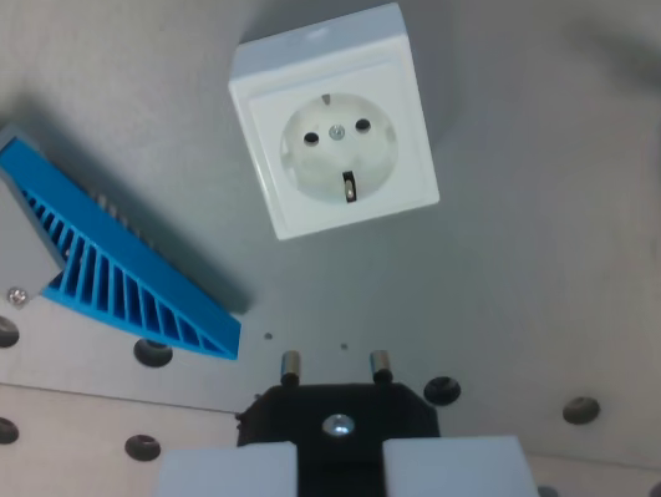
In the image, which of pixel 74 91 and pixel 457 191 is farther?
pixel 457 191

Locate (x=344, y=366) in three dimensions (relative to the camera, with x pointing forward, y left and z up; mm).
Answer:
(363, -7, -57)

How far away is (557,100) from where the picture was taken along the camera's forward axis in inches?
11.91

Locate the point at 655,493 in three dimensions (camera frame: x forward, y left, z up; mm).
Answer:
(407, -174, -132)

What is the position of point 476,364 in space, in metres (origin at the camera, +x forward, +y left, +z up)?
(0.363, -0.070, -0.056)

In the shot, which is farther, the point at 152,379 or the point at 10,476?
the point at 10,476

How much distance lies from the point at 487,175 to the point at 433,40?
6.1 cm

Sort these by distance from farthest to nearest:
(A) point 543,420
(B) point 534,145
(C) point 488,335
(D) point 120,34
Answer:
1. (A) point 543,420
2. (C) point 488,335
3. (B) point 534,145
4. (D) point 120,34

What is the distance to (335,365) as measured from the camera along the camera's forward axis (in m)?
0.362

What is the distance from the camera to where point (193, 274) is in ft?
1.102

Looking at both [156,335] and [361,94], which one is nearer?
[361,94]

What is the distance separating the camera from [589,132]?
12.18 inches

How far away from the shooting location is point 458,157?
0.313 meters

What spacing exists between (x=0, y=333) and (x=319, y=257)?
0.153 m

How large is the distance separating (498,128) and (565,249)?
6.6cm

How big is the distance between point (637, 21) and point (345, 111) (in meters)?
0.119

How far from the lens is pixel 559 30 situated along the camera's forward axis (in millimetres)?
290

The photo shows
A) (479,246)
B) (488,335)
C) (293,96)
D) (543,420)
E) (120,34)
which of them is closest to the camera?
(293,96)

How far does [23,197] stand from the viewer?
0.279 m

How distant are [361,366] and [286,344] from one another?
0.038 m

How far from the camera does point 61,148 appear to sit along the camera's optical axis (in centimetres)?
30.8

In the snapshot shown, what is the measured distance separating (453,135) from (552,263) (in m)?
0.078

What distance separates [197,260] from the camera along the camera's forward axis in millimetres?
333
